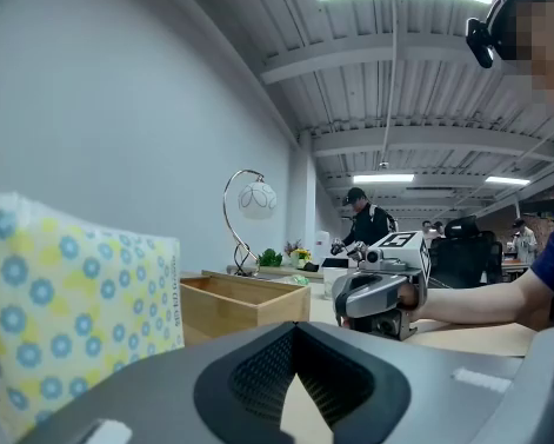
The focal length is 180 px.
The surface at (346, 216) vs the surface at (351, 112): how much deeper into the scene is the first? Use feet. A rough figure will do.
8
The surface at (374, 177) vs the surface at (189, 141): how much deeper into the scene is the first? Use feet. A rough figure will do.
8
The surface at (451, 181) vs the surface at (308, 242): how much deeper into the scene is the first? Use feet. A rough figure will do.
2
